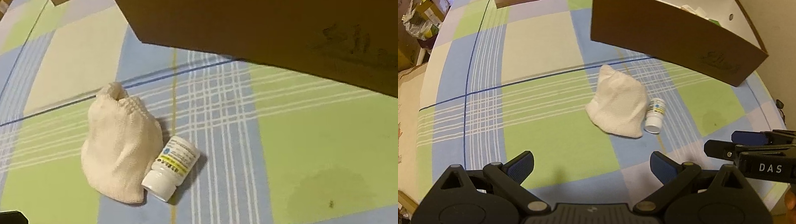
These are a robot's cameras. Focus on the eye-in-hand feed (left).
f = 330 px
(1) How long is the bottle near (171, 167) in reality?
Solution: about 49 mm
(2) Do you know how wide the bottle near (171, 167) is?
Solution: about 27 mm
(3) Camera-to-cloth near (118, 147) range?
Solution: about 247 mm
